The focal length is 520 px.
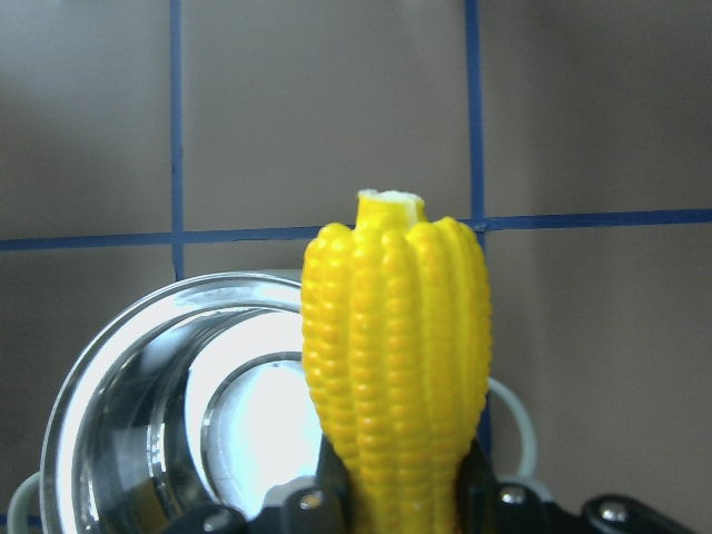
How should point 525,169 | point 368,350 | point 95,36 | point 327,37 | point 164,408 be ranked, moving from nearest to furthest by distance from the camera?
point 368,350
point 164,408
point 525,169
point 327,37
point 95,36

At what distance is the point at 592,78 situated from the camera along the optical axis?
377mm

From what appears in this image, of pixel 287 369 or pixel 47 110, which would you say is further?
pixel 47 110

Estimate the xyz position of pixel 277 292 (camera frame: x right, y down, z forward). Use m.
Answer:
(-0.045, 0.013, 0.289)

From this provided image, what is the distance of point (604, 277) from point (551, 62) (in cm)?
16.3

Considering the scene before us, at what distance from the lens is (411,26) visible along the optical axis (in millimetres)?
399

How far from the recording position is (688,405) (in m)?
0.358

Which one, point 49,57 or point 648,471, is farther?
point 49,57

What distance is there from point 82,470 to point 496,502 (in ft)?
0.883

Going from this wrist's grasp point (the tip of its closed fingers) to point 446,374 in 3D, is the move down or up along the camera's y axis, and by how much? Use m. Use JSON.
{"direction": "up", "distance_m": 0.032}

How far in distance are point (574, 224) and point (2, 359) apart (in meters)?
0.484

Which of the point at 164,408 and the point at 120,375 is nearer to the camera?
the point at 120,375

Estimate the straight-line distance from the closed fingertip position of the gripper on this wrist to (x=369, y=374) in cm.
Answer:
4.9

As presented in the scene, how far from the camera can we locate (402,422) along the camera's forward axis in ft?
0.409

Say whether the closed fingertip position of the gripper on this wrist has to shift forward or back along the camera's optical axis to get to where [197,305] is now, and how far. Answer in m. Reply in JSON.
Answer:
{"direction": "forward", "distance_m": 0.137}

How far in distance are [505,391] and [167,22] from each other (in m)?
0.395

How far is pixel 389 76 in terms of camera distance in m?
0.401

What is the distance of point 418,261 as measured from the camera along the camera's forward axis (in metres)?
0.124

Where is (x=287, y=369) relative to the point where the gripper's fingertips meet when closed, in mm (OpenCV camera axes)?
(-62, 15, 210)

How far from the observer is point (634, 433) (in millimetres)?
363

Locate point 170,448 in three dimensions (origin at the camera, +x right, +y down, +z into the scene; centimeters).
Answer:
(-12.9, 12.4, 35.6)

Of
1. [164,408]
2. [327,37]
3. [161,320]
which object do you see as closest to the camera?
[161,320]

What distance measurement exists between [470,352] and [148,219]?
0.367 m

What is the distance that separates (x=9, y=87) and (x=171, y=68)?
0.155 metres

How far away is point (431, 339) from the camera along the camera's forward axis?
12.3 cm

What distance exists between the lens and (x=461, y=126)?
39.1 centimetres

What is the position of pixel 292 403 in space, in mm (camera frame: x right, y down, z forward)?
(-47, 97, 372)
